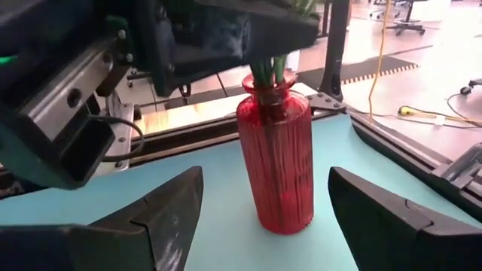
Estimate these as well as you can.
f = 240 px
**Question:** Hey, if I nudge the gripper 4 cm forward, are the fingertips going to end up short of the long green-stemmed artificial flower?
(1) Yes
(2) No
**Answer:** 1

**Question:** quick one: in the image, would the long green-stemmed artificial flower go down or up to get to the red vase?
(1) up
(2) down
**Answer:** 2

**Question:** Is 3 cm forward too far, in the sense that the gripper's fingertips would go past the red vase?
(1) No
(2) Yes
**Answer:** 1

